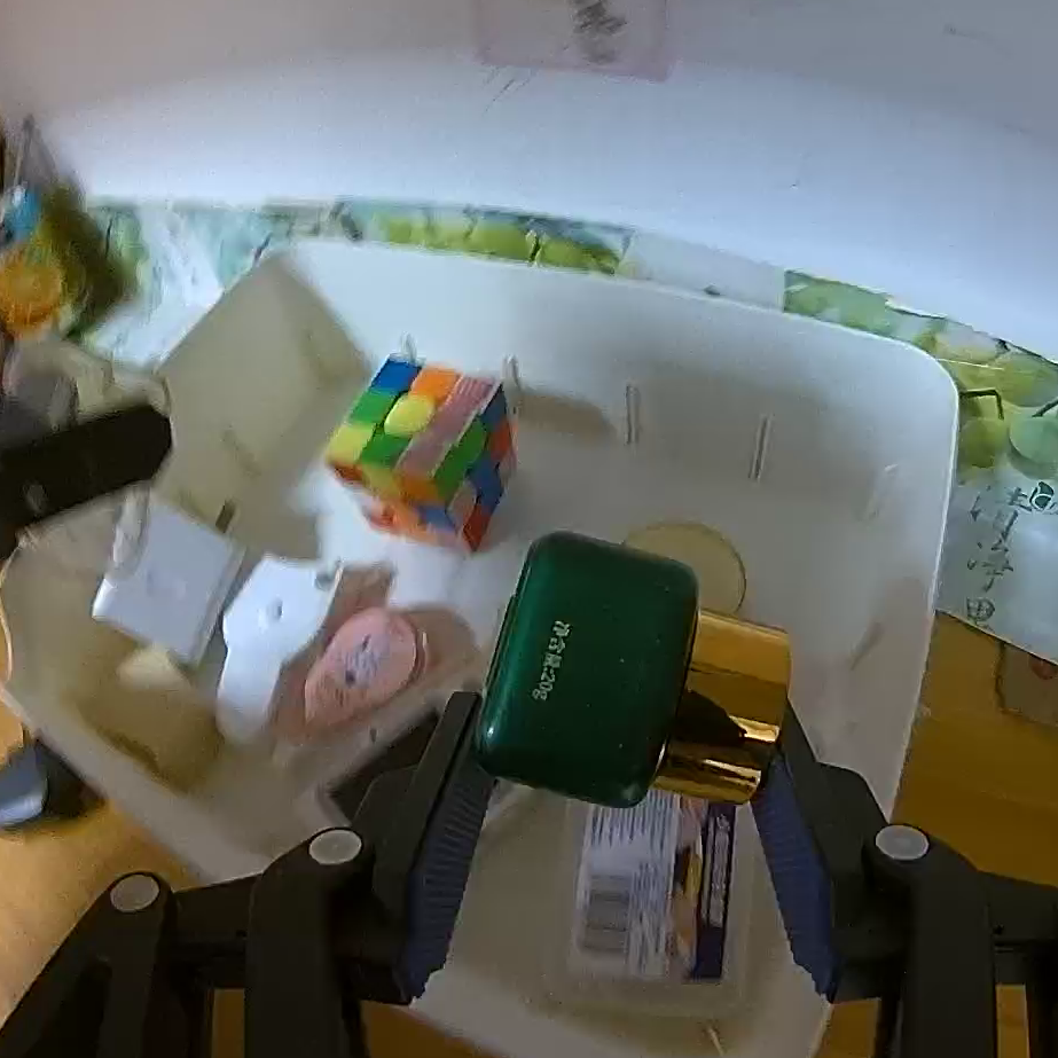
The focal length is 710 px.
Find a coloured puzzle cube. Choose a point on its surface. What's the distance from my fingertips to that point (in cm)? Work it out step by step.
Where the fingertips would meet: pixel (627, 723), depth ≈ 12.9 cm
Coloured puzzle cube: pixel (428, 438), depth ≈ 25.9 cm
Ahead = object depth - fingertip depth = 25.9 - 12.9 = 13.0 cm
Right of the fingertips ≈ -7.4 cm
Down from the fingertips ≈ -7.0 cm
Straight-line distance = sqrt(ahead^2 + right^2 + down^2) = sqrt(13.0^2 + (-7.4)^2 + (-7.0)^2) = 16.5 cm
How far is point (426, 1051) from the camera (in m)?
0.187
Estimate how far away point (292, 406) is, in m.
0.339
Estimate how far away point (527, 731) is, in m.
0.091
